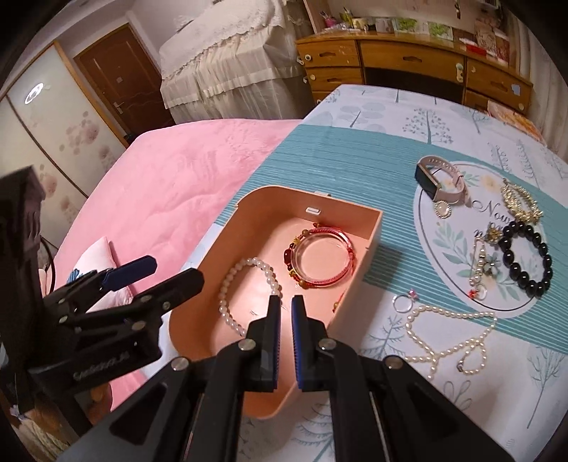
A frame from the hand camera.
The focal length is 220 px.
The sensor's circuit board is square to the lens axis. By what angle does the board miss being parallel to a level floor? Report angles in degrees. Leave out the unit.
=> 39
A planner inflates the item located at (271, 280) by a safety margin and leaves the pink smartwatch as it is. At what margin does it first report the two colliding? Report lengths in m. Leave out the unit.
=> 0.18
